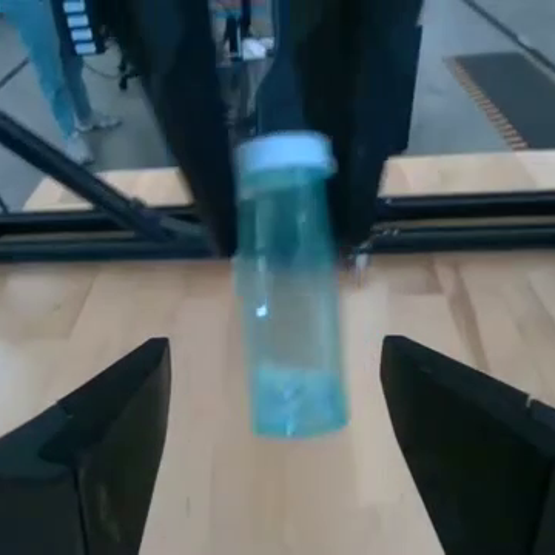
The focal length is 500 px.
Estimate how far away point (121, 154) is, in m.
2.405
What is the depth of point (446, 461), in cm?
8.4
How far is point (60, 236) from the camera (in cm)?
54.4
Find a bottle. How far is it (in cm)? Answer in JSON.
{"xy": [287, 252], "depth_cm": 9.9}
